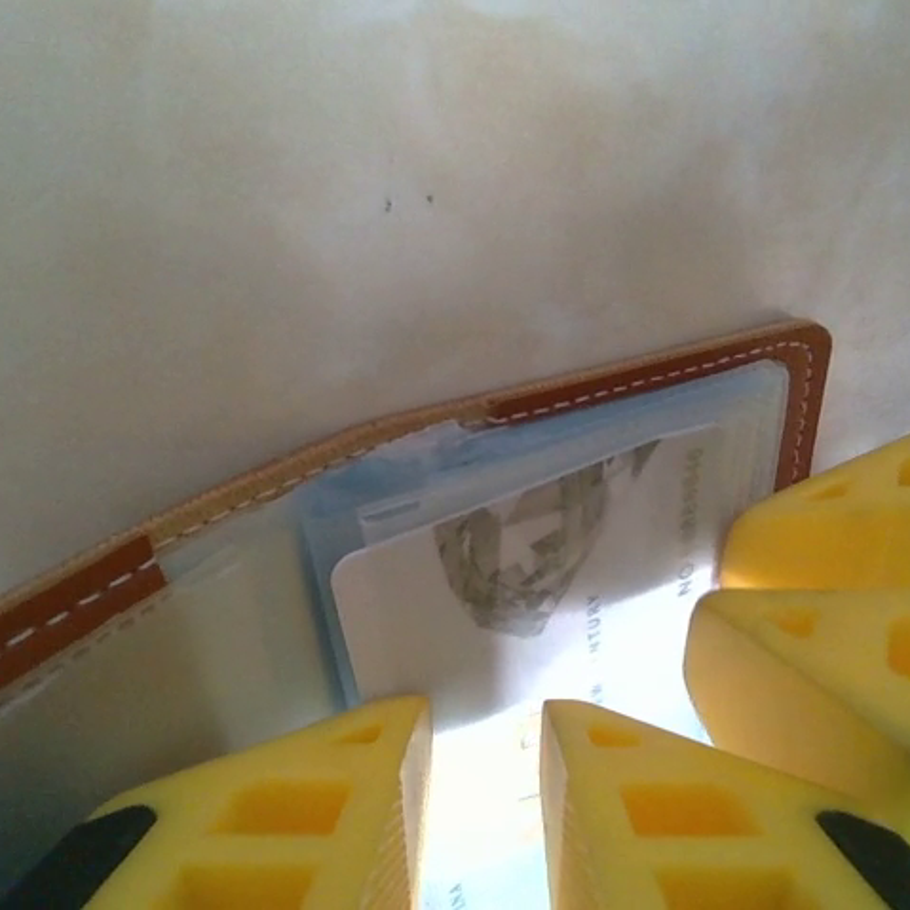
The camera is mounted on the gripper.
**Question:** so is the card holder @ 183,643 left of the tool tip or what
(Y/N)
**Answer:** Y

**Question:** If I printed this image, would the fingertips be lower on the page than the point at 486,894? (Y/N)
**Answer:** N

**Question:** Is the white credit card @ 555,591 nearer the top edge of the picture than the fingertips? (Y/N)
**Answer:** Y

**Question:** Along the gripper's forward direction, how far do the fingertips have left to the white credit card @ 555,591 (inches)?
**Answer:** Around 0.4 in

